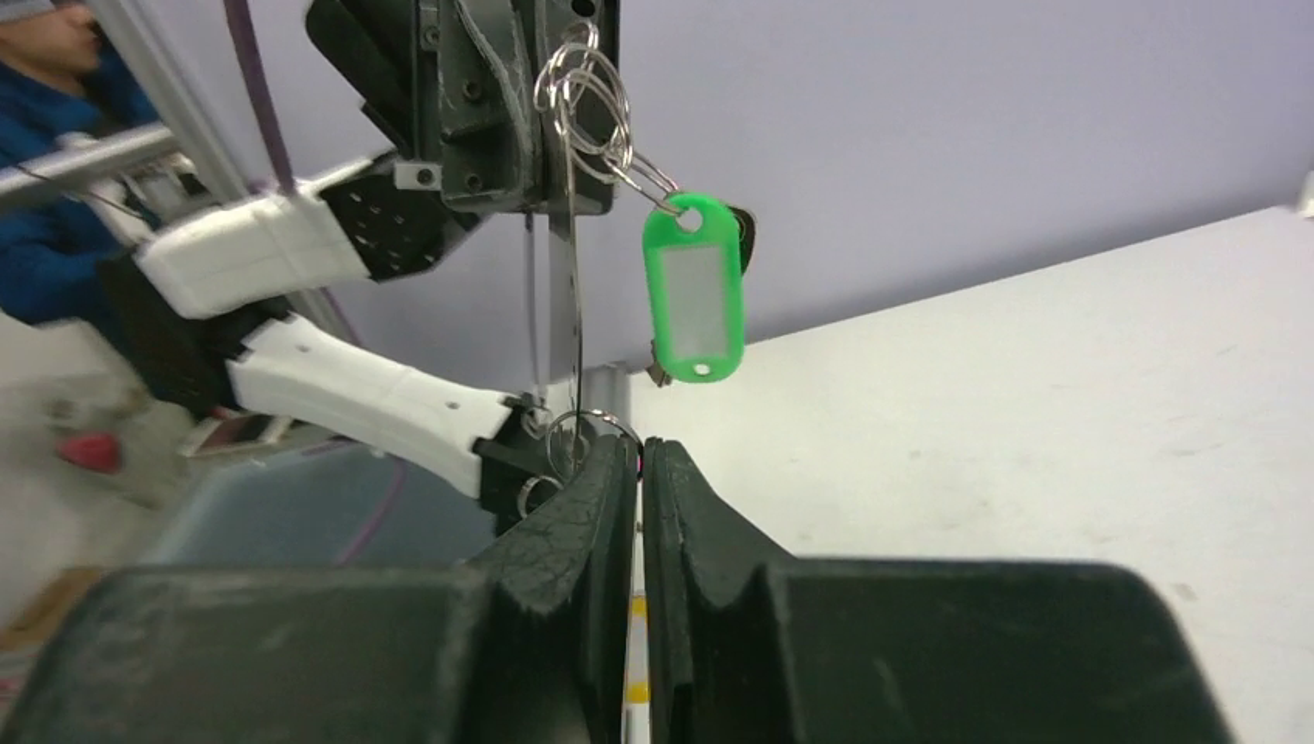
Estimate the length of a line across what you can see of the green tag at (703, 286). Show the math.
Real size ≈ 2.1 cm
Edges: (650, 290), (741, 284)
Apparent size = √((741 − 650)² + (290 − 284)²) = 91 px
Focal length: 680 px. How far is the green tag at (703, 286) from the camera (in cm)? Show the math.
Distance from the camera = focal length × real size ÷ apparent size = 680 × 2.1 ÷ 91 = 15.7 cm
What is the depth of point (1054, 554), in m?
0.440
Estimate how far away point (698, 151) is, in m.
0.649
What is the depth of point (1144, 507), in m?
0.450
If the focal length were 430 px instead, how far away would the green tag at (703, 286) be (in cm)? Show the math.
Distance from the camera = focal length × real size ÷ apparent size = 430 × 2.1 ÷ 91 = 9.9 cm
